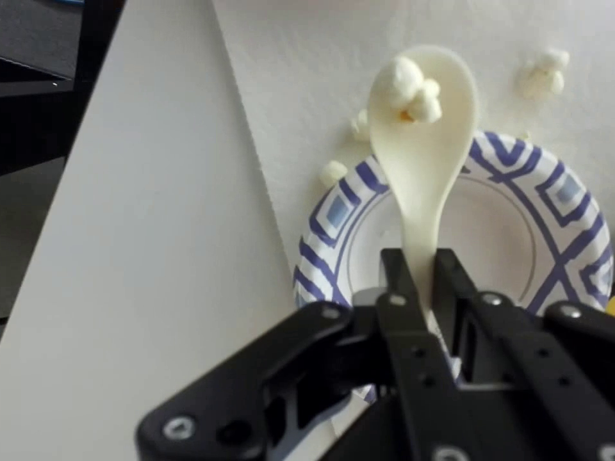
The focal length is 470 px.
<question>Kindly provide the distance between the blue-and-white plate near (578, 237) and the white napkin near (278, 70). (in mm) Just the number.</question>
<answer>159</answer>
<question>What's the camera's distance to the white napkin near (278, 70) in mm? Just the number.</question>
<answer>224</answer>
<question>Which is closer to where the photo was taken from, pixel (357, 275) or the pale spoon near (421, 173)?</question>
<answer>pale spoon near (421, 173)</answer>
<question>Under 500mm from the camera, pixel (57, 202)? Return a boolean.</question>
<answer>True</answer>
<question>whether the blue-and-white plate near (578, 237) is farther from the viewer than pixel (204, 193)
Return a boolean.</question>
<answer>False</answer>
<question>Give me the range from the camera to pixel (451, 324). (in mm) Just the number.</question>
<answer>141</answer>
